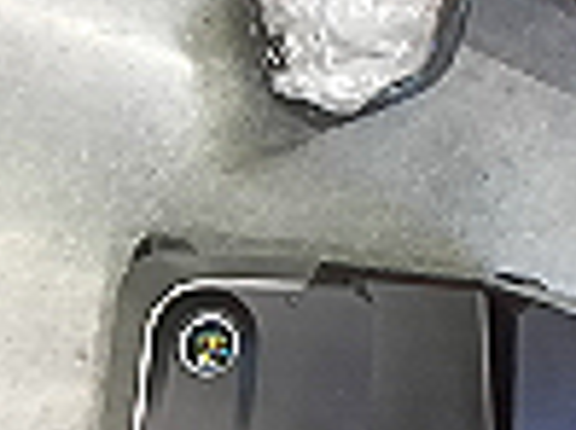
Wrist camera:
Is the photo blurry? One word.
Yes
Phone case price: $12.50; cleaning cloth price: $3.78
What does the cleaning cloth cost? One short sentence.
The cleaning cloth costs $3.78.
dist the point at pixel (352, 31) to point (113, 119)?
34.1 cm.
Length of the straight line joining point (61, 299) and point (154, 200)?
18.3 cm.
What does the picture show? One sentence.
A blurry view of a dark object with a small light-ringed circle on it and a whitish, crumpled-looking thing with a dark edge, against a pale grey speckled surface.
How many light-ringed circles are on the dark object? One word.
One
